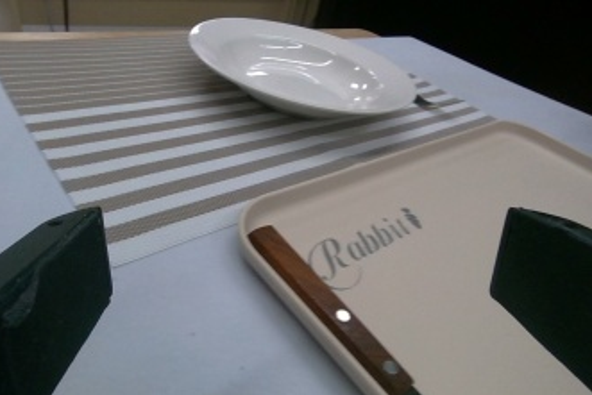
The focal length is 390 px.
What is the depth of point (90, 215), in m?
0.084
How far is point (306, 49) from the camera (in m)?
0.427
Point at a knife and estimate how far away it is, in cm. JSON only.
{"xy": [349, 331], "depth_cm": 16.2}
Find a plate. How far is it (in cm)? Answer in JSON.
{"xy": [313, 75], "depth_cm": 41.2}
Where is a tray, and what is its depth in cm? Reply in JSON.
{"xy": [431, 193], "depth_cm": 28.5}
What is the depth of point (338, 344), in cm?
15.5
